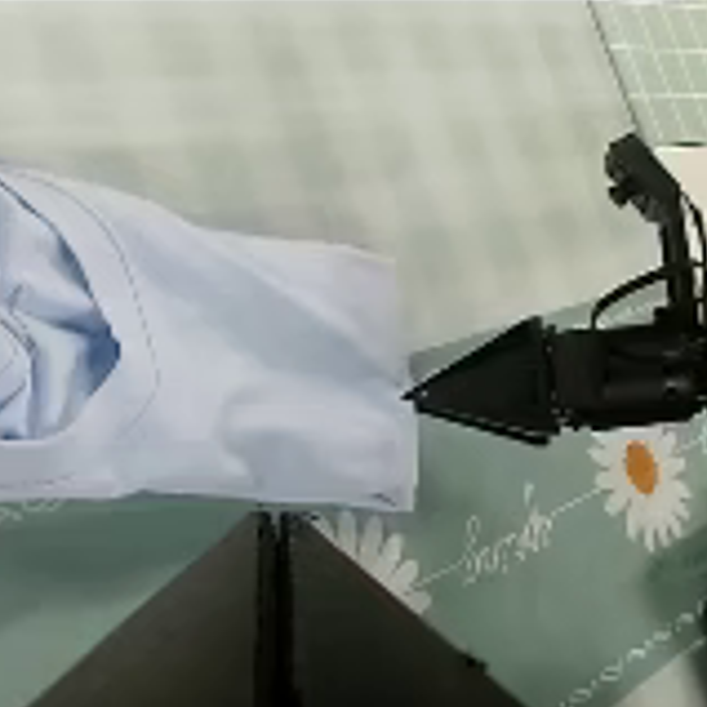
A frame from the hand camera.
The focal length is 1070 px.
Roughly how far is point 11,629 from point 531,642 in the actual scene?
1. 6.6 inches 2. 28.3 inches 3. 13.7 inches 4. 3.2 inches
3
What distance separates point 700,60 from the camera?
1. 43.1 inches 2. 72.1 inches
1
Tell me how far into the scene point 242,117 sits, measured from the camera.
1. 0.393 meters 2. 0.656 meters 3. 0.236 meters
2
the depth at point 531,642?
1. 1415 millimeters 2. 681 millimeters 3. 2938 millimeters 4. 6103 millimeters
2
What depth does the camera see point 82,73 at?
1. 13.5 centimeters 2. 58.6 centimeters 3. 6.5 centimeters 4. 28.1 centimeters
2
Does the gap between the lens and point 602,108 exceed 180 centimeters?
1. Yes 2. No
2
